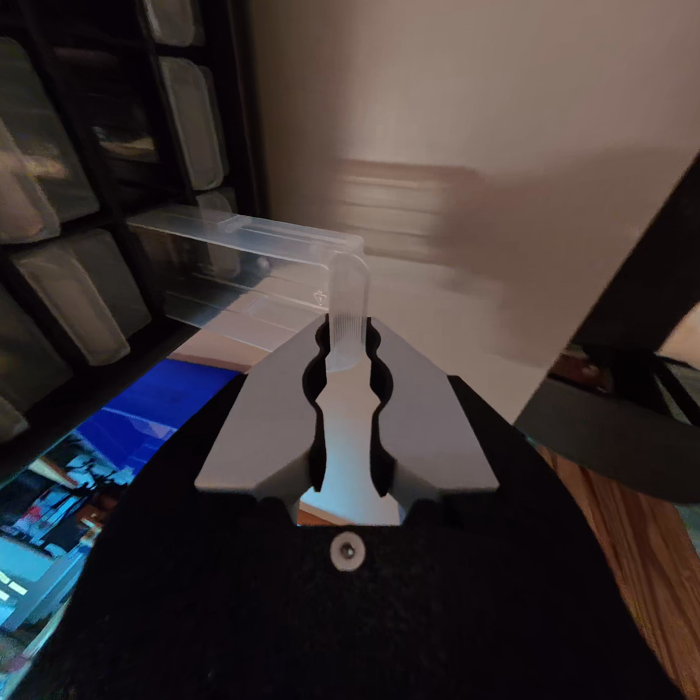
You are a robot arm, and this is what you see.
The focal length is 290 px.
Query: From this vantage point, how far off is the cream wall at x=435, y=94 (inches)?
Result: 6.1 in
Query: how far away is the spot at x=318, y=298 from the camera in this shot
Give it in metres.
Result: 0.170 m
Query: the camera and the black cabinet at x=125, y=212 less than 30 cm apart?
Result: yes
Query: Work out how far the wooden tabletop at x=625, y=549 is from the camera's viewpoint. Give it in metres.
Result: 0.552 m
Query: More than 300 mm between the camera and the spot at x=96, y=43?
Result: no
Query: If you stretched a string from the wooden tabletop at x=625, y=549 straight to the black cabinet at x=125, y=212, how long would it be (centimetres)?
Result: 86.7 cm
